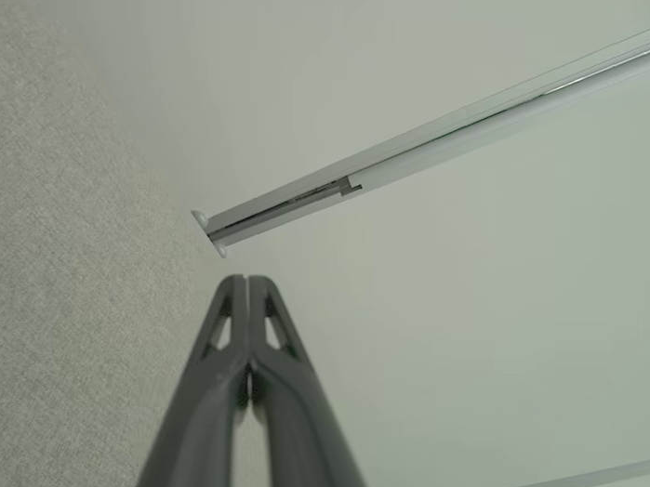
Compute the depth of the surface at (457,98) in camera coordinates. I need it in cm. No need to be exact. Estimated at 73 centimeters.
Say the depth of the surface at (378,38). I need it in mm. Approximately 668 millimeters.
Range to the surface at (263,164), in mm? Roughly 749 millimeters.
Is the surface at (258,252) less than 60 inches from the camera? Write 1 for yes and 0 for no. 1
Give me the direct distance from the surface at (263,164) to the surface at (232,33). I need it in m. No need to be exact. I'd say 0.20 meters.
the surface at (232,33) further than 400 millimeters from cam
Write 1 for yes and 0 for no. 1
